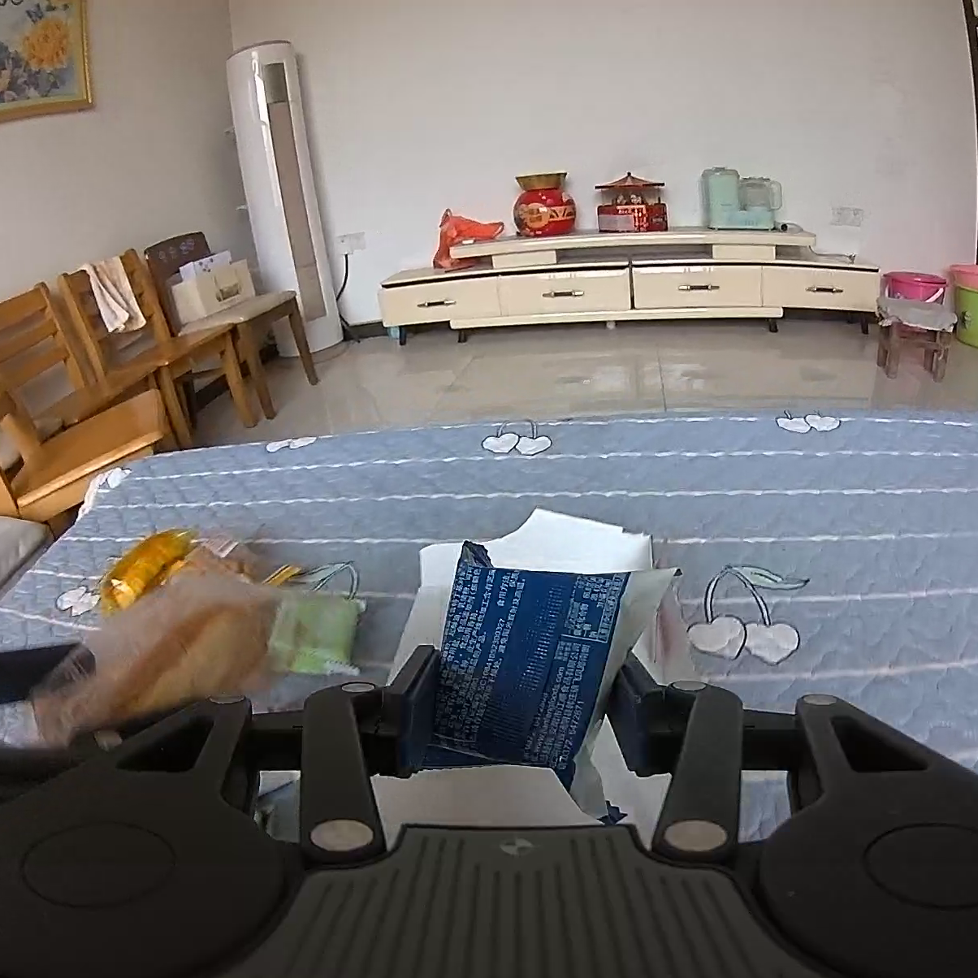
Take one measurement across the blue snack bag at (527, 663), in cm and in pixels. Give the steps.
Real span: about 4.0 cm
Endpoints: (510, 763), (544, 570)
Span in pixels = sqrt((544 - 510)^2 + (763 - 570)^2) = 196 px
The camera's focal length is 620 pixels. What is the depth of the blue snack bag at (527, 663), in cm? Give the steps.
Depth = focal length * real span / span in pixels = 620 * 4.0 / 196 = 12.7 cm
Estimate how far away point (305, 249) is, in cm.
243.1
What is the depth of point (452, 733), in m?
0.121
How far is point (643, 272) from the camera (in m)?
2.128
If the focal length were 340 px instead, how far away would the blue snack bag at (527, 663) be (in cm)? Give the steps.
Depth = focal length * real span / span in pixels = 340 * 4.0 / 196 = 6.9 cm
